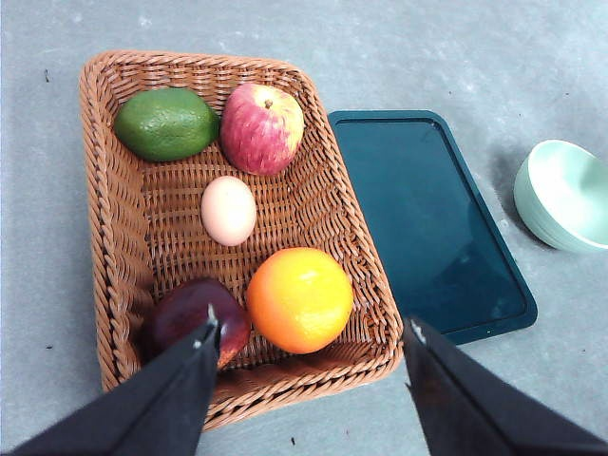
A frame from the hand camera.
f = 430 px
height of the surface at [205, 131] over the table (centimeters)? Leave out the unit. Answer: 4.9
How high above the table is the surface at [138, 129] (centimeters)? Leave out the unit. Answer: 5.7
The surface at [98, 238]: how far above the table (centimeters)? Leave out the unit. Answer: 6.6
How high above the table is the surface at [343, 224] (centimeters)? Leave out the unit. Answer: 5.4
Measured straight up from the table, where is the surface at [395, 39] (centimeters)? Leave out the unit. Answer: 0.0
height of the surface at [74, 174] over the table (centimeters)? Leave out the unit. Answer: 0.0
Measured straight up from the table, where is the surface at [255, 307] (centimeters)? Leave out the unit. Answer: 5.3
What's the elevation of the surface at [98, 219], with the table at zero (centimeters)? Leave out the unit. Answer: 6.3
